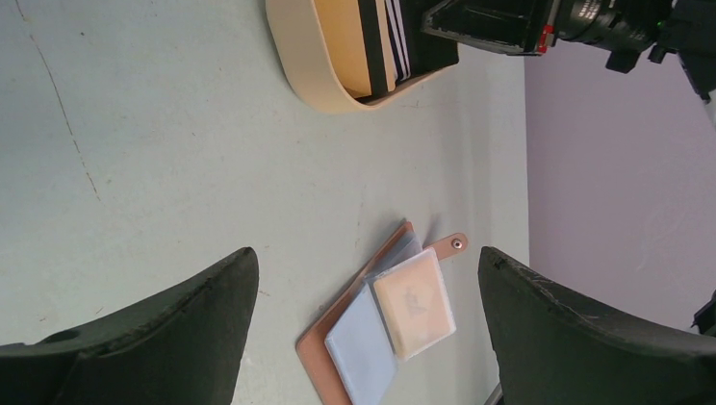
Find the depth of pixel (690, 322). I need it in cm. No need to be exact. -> Approximately 64 cm
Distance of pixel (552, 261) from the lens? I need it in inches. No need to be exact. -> Approximately 30 in
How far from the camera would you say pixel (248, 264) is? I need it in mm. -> Approximately 138 mm
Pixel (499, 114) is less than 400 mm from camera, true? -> No
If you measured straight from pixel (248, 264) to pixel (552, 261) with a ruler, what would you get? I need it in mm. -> Approximately 741 mm
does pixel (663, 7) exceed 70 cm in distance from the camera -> No
